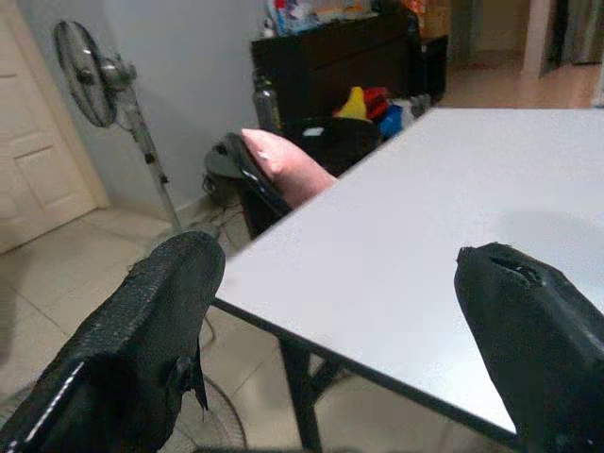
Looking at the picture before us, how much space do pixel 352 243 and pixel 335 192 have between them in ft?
0.433

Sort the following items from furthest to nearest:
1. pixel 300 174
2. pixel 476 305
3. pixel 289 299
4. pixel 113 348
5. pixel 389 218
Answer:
pixel 300 174
pixel 389 218
pixel 289 299
pixel 476 305
pixel 113 348

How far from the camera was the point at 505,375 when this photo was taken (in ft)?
0.260

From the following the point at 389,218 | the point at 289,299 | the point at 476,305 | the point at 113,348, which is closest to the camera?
the point at 113,348

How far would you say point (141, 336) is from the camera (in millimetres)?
61

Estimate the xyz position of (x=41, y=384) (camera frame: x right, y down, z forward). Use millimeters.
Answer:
(-39, 24, 57)

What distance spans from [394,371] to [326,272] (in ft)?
0.426

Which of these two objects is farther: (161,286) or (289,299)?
(289,299)

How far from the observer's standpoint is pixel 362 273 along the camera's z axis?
36.9cm

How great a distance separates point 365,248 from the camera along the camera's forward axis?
1.315 feet

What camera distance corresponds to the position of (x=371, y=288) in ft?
1.146

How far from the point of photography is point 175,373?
0.228 ft

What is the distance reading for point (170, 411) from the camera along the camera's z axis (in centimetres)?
7.0

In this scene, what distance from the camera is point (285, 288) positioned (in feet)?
1.200

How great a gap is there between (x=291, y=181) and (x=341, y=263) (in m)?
0.471

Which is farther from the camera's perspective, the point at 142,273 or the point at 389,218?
the point at 389,218

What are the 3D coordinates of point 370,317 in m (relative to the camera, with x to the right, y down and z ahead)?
(0.053, 0.075, 0.319)

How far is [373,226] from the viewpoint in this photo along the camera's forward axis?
438 millimetres

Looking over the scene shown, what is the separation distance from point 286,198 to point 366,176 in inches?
12.48

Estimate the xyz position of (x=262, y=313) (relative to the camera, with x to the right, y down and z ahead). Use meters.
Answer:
(-0.038, 0.077, 0.339)

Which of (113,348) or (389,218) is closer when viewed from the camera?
(113,348)

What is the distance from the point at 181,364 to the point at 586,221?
1.453 ft
